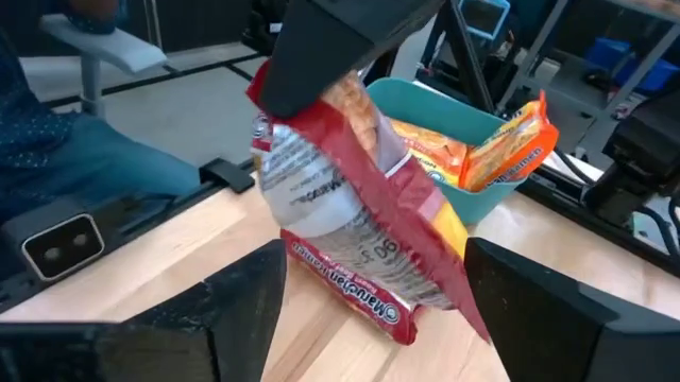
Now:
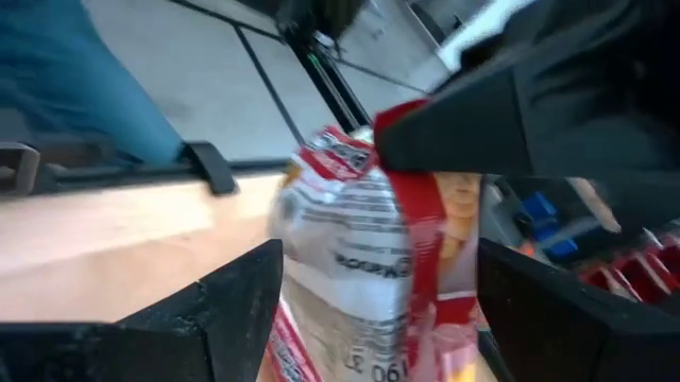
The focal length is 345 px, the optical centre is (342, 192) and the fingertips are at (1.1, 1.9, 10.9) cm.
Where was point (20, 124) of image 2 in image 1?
[74, 204]
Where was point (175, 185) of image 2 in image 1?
[206, 199]
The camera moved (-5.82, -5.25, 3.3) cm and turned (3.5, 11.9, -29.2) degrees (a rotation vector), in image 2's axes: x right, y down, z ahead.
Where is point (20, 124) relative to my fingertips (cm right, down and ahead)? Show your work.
In image 1: (74, 204)
Lens distortion: small
Corrected for the turn = (74, 204) rotated by (-3.5, -11.9, 29.2) degrees = (-28, 49)
Disparity in y = 49 - 124 = -75 px
Pixels from centre = 49 - 192 = -143 px
Depth = (focal length × move down - pixels from centre × move ahead) / disparity = (345 × (-5.25) - (-143) × 3.3) / (-75) = (-1811.25 - (-471.9)) / (-75) = -1339.35 / (-75) = 17.9 cm
Right of the camera ≈ -16.9 cm
Down from the camera ≈ -3.6 cm
From the fingertips = (right, down, depth) - fingertips = (-16.9, -3.6, 17.9) - (1.1, 1.9, 10.9) = (-18.0, -5.5, 7.0) cm
Would closing now pinch that exact spot? no
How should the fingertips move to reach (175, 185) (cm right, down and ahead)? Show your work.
In image 1: (206, 199)
Lens distortion: small
Corrected for the turn = (206, 199) rotated by (-3.5, -11.9, 29.2) degrees = (129, 127)
Disparity in y = 127 - 185 = -58 px
Pixels from centre = 127 - 192 = -65 px
Depth = (focal length × move down - pixels from centre × move ahead) / disparity = (345 × (-5.25) - (-65) × 3.3) / (-58) = (-1811.25 - (-214.5)) / (-58) = -1596.75 / (-58) = 27.5 cm
Right of the camera = (x - centre x) × depth / focal length = (175 - 342) × 27.5 / 345 = -13.3 cm
Down from the camera = (y - centre y) × depth / focal length = (185 - 192) × 27.5 / 345 = -0.6 cm
From the fingertips = (right, down, depth) - fingertips = (-13.3, -0.6, 27.5) - (1.1, 1.9, 10.9) = (-14.4, -2.5, 16.6) cm
Would closing now pinch that exact spot? no
